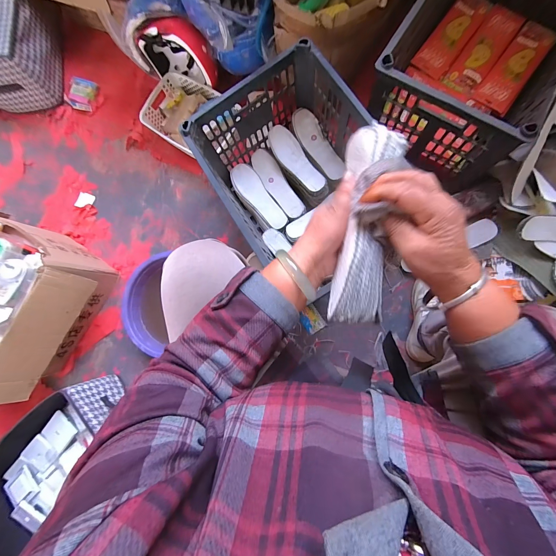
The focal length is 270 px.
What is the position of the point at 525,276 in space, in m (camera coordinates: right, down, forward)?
(0.573, -0.005, 0.616)

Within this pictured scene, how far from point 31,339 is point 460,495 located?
877 millimetres

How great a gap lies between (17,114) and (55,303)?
0.866 metres

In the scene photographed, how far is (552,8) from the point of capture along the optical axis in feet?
2.222

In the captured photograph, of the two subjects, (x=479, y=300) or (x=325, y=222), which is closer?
(x=479, y=300)

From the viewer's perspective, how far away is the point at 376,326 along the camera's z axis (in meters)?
0.761

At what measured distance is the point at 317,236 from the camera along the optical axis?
12.09 inches

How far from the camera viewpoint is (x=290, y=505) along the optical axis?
166mm

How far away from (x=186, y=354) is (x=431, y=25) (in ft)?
3.263

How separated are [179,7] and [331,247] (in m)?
0.891

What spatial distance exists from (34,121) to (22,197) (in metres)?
0.298

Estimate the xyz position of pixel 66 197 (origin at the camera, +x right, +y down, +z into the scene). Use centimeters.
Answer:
(-73.7, -27.9, 92.7)

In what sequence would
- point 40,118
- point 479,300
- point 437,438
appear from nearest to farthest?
point 437,438
point 479,300
point 40,118

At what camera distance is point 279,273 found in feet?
1.019

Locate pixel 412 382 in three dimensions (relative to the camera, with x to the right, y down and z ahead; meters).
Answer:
(0.177, 0.138, 0.351)

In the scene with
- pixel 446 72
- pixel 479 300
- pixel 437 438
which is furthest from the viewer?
pixel 446 72

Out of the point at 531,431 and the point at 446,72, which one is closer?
the point at 531,431

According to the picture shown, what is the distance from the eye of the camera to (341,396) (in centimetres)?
25.4

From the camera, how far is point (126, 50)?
807 mm

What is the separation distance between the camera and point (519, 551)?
0.148 m

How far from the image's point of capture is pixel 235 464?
0.616 ft

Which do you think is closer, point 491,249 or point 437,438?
point 437,438

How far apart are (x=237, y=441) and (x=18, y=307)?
69.5 centimetres
